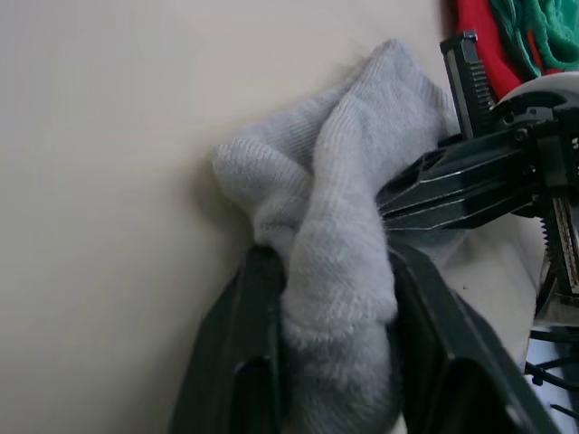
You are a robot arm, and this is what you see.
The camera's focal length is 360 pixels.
[request] Along the camera's viewing axis, how much farther is the spot at x=553, y=88 than the socks seen at x=344, y=272 in centimeters? Leave out the unit.
[reply] 7.4
[request] Along the camera's viewing axis, how much farther is the spot at x=522, y=189 than the spot at x=214, y=275 in centimeters? Leave out the unit.
[reply] 3.9
[request] Along the camera's viewing axis, how much farther is the spot at x=235, y=148 than the spot at x=538, y=406 in centimeters? Leave out the unit.
[reply] 2.9
[request] Along the camera's viewing axis, how much farther is the spot at x=502, y=167 than the spot at x=403, y=312 in centimeters? Leave out the unit.
[reply] 5.4
[request] What is the true 3D distance from the spot at x=538, y=406 to the socks seen at x=344, y=272 in centimeters? Leave out the unit.
[reply] 3.6
[request] Judging from the image, how far is the spot at x=553, y=88 from the spot at x=502, y=167 in centimeters? Leave out the unit.
[reply] 4.7
[request] Can you measure the spot at x=522, y=189 to the spot at x=214, y=275 in centimeters? Leave out the unit.
[reply] 11.3
